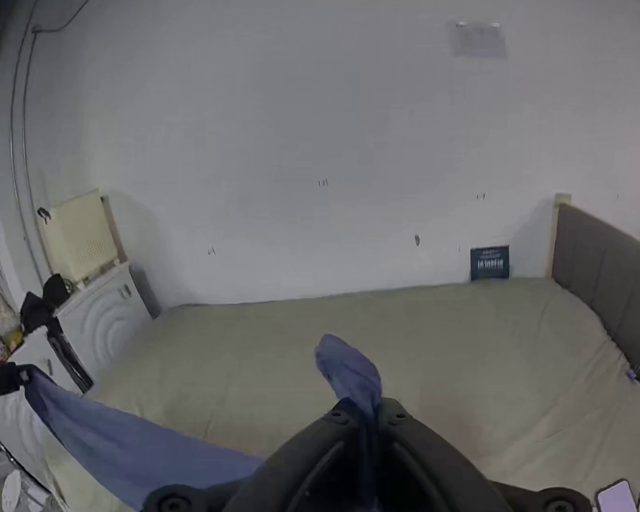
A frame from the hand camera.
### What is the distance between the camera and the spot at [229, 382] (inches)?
29.4 inches

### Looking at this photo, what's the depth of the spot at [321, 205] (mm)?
1070 millimetres

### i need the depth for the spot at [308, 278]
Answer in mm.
1202 millimetres

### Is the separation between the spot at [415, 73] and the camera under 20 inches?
no

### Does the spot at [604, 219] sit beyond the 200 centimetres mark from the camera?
no

